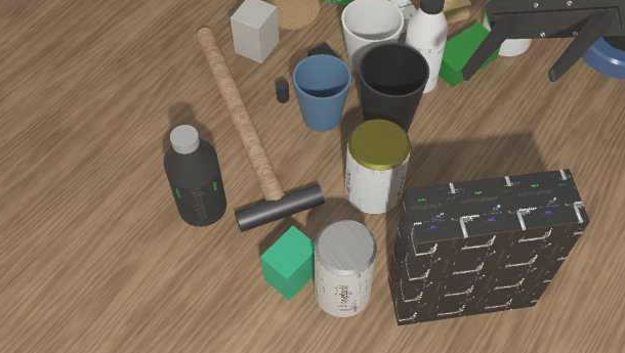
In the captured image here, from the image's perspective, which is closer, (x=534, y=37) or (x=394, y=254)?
(x=534, y=37)

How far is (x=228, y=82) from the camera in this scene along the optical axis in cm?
99.7

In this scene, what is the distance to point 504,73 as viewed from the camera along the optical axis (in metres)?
1.037

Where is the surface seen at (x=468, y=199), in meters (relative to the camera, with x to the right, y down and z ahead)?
(0.149, 0.021, 0.681)

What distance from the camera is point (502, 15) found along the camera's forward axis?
2.361 ft

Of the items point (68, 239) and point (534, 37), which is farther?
point (68, 239)

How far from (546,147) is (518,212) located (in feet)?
1.070

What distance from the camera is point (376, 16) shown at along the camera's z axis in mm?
1023

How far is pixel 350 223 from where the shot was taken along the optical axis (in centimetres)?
76.6

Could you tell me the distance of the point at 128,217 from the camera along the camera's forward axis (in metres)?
0.912

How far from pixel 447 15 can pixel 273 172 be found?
37.9 cm

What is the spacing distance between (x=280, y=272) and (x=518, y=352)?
0.287 metres

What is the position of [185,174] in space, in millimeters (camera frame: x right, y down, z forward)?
(-141, -2, 811)

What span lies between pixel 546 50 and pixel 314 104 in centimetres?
38.7

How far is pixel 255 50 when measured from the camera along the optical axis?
103.0 cm

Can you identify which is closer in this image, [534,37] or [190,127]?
[534,37]

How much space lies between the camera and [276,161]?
95.6 cm
